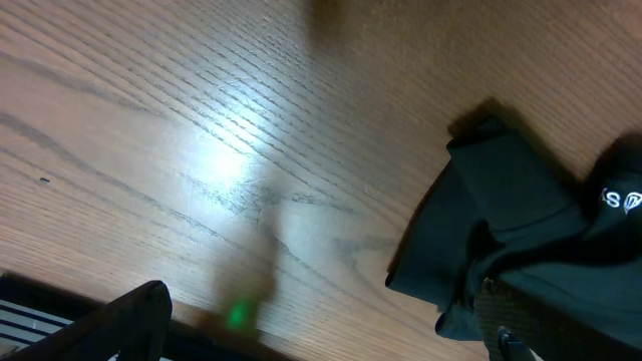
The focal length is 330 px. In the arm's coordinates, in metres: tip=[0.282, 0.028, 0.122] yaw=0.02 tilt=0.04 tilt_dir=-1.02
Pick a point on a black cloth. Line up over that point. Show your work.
Black cloth: pixel (503, 222)
Spot straight below the gripper: (318, 135)
Error right in the picture ≈ 0.115 m
Error up in the picture ≈ -0.042 m
Picture right, in the arm's axes = (cos(yaw), sin(yaw)) = (cos(0.02), sin(0.02)) = (1.000, 0.020)
Picture up, in the arm's axes = (-sin(yaw), cos(yaw)) = (-0.020, 1.000)
Move = error right × picture right + error up × picture up = 0.115 × (1.000, 0.020) + (-0.042) × (-0.020, 1.000) = (0.116, -0.040) m
Target = tip + move = (0.282, 0.028) + (0.116, -0.040) = (0.398, -0.012) m
Length of the move = √(0.116² + (-0.040)²) = 0.123 m
Already lined up (within 0.02 m)? 0.123 ≥ 0.02, so no
